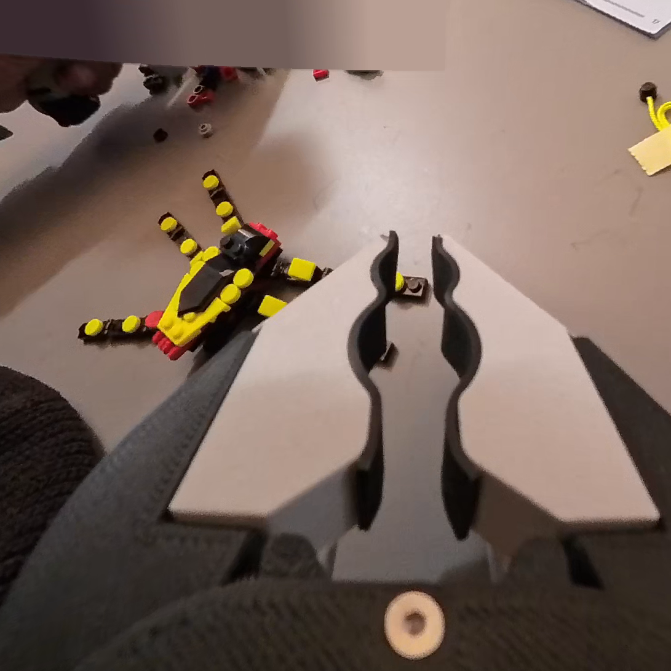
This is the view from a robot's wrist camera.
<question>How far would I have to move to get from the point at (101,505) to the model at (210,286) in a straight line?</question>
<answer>14.5 cm</answer>
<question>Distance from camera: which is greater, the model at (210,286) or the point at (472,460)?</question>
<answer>The model at (210,286)</answer>
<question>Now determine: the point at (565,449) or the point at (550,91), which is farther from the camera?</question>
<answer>The point at (550,91)</answer>
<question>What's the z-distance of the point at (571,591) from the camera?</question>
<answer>5.3 cm</answer>
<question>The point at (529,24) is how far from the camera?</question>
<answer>21.4 cm</answer>
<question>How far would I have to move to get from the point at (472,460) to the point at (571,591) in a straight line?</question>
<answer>2.1 cm</answer>
